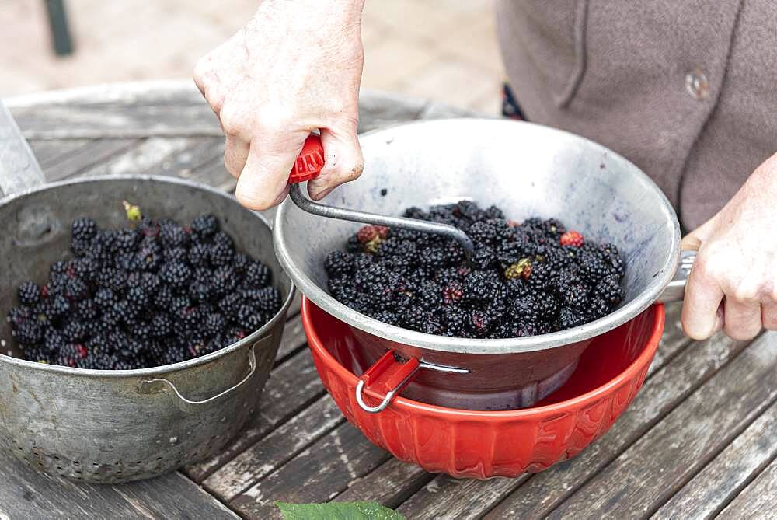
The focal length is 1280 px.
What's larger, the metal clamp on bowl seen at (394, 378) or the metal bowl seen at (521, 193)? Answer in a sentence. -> By real-world size, the winner out of the metal clamp on bowl seen at (394, 378) and the metal bowl seen at (521, 193) is the metal bowl.
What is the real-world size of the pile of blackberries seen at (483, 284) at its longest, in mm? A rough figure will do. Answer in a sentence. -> The overall length of the pile of blackberries seen at (483, 284) works out to 183 millimeters.
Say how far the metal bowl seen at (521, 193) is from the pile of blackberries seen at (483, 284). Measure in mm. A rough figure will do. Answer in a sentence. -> The metal bowl seen at (521, 193) and the pile of blackberries seen at (483, 284) sit about 128 millimeters from each other.
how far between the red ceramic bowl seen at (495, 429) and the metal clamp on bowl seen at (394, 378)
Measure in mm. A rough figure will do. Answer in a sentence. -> Between the red ceramic bowl seen at (495, 429) and the metal clamp on bowl seen at (394, 378), the distance is 68 millimeters.
